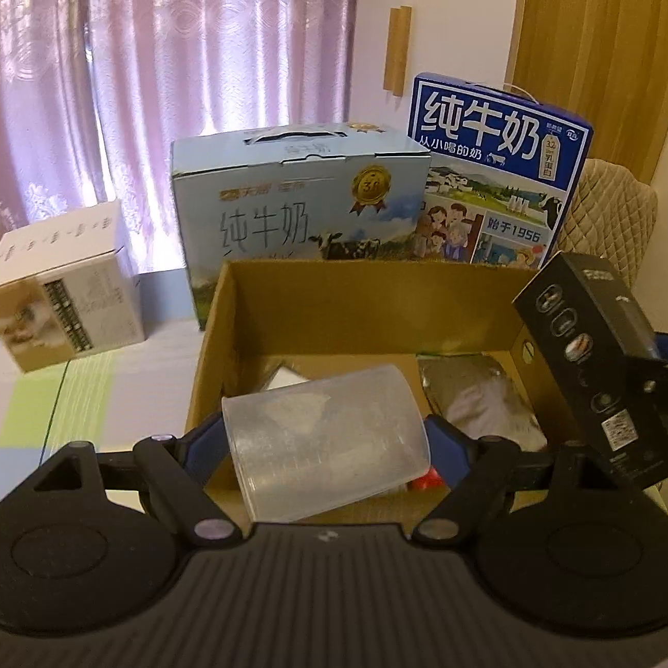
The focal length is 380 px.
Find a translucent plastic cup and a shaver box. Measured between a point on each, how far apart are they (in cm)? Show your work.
Translucent plastic cup: pixel (316, 446), depth ~ 12.5 cm
Shaver box: pixel (585, 321), depth ~ 15.6 cm
Offset in the image plane ~ 13.6 cm
Depth offset = 15.6 - 12.5 = 3.1 cm
Total distance = sqrt(offset in the image plane**2 + depth offset**2) = sqrt(13.6**2 + 3.1**2) = 13.9 cm
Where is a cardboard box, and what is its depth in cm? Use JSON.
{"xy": [59, 283], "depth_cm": 32.1}
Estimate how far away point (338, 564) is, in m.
0.05
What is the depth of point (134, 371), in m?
0.39
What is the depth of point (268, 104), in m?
1.09
